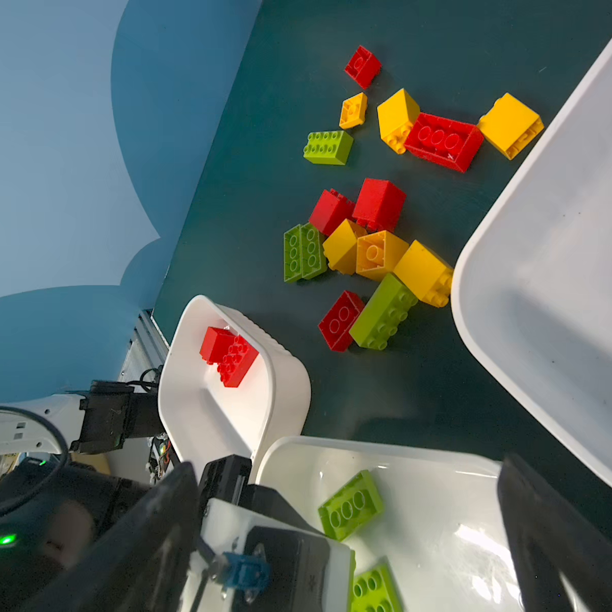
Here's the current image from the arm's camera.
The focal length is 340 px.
Operator: After rotating the picture half a turn, is the yellow lego @ column 509, row 126 on the right or left of the yellow brick @ column 400, row 109?
Robot: Left
Operator: If the yellow brick @ column 400, row 109 were stacked directly on top of the yellow lego @ column 509, row 126, which way would the yellow brick @ column 400, row 109 have to shift sideways in the image: left or right?
Robot: Right
